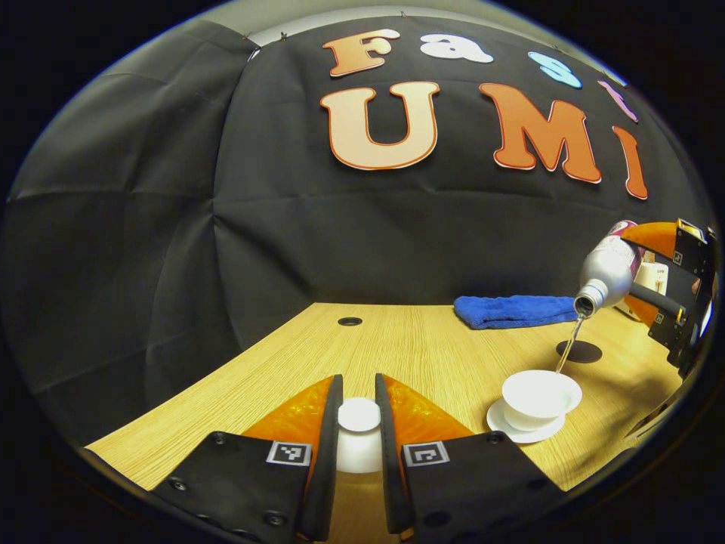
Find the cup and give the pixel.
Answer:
(542, 391)

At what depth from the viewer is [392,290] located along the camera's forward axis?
638 millimetres

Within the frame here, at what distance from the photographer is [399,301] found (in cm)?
64.8

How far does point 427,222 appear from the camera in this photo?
0.57m

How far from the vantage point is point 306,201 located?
0.59m

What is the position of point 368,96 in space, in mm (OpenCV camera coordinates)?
(21, -533, 484)

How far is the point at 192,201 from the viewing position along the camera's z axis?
485 mm

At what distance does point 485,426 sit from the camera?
0.18 metres

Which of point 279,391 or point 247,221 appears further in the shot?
point 247,221

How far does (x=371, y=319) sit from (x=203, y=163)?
646mm

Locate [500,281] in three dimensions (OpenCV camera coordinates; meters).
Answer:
(0.367, 0.026, 0.569)

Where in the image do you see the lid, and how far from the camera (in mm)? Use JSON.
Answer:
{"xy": [359, 424], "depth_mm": 87}

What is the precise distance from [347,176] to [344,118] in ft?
0.64

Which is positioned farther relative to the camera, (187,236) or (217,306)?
(217,306)

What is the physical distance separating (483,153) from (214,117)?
2.453 feet

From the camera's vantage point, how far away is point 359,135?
0.53 m

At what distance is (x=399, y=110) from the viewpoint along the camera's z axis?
0.49 meters

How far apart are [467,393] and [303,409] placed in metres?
0.25
